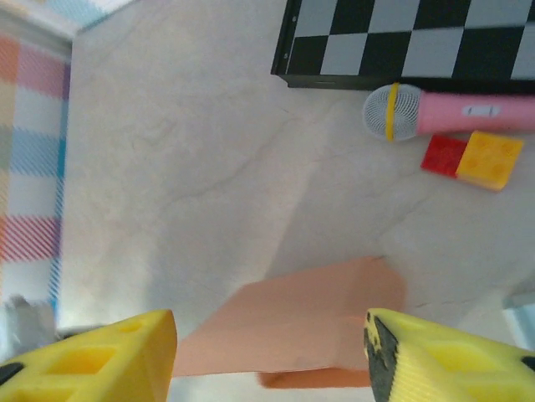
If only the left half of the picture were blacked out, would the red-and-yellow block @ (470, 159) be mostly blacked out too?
No

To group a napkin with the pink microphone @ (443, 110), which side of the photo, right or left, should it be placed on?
Right

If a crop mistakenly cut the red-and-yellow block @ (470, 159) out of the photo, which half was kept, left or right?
Left

